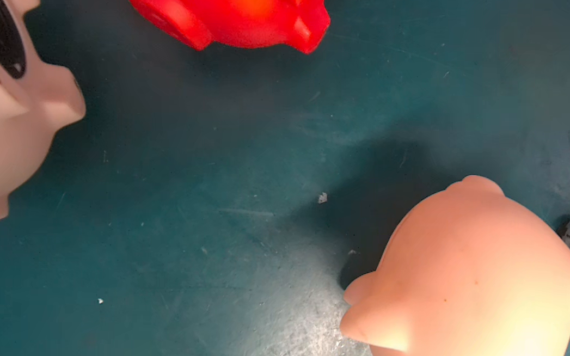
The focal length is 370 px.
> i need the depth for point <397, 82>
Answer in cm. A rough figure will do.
About 22 cm
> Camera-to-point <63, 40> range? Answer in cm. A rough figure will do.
About 22 cm
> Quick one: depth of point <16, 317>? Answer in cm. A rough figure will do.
About 23 cm
